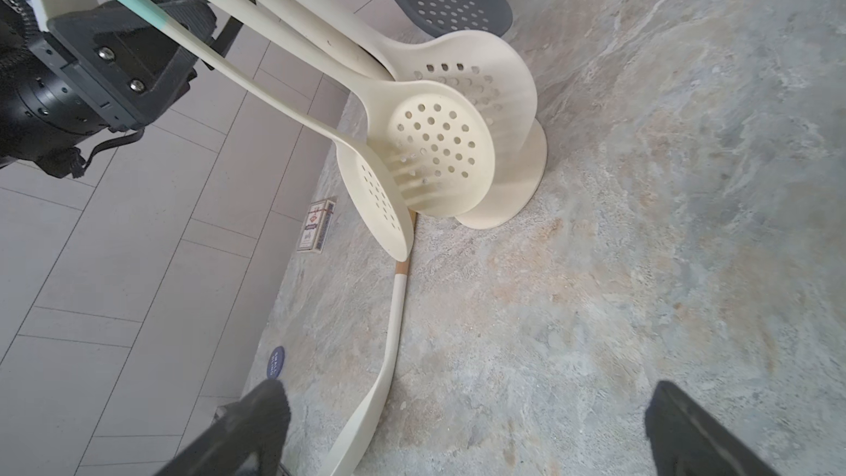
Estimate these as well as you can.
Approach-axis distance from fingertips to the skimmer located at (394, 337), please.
25 centimeters

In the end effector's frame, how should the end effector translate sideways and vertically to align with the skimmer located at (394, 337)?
Left by 9 centimeters and down by 25 centimeters

